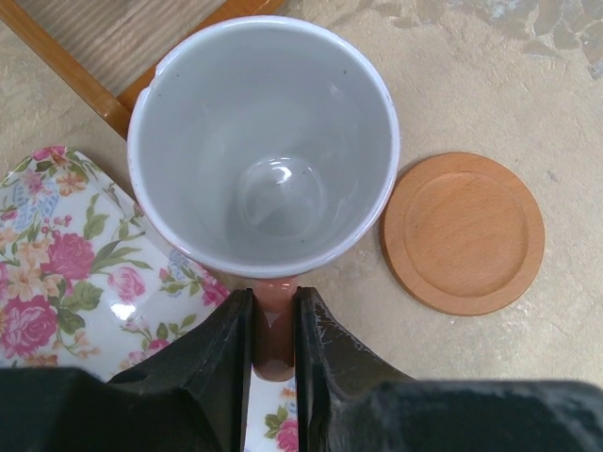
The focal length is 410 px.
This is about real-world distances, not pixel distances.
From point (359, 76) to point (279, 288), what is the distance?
0.243 ft

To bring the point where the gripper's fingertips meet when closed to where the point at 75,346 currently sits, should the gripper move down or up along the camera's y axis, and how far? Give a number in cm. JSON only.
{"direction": "down", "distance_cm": 3.5}

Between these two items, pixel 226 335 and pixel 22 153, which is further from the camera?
pixel 22 153

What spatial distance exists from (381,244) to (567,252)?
0.352ft

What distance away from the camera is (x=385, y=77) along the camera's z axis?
23.7 cm

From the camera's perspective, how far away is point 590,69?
0.245 meters

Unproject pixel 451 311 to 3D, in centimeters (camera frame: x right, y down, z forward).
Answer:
(7.9, 4.5, 21.4)

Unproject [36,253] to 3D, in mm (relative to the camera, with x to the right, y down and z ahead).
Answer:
(-139, 15, 209)

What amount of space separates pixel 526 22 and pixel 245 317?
251 mm

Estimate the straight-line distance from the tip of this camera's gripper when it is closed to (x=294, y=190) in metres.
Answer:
0.055

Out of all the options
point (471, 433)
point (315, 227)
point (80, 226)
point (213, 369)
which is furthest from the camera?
point (80, 226)

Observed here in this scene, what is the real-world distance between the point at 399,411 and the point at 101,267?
8.34 inches

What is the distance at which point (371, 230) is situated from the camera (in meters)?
0.224

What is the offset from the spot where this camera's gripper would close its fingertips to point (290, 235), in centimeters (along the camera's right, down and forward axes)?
(0.4, -2.2, 3.6)

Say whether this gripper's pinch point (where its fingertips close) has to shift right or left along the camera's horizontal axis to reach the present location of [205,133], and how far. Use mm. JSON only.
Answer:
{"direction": "left", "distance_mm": 28}

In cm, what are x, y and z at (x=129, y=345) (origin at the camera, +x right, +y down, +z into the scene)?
(-8.8, 6.1, 20.6)

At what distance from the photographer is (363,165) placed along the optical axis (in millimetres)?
143

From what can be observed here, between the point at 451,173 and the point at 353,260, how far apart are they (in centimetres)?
7.3

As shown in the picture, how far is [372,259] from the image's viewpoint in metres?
0.222

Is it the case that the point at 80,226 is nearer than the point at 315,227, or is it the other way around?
the point at 315,227

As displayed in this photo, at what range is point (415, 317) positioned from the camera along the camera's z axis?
218 millimetres

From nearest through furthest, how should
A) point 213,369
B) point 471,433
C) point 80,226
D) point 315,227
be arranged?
point 471,433 < point 213,369 < point 315,227 < point 80,226

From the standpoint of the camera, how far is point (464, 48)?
0.796 feet

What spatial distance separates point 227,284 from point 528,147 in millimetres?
189

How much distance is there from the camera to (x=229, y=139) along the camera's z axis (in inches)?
6.56

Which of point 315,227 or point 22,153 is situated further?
point 22,153

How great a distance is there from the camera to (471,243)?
0.220 metres
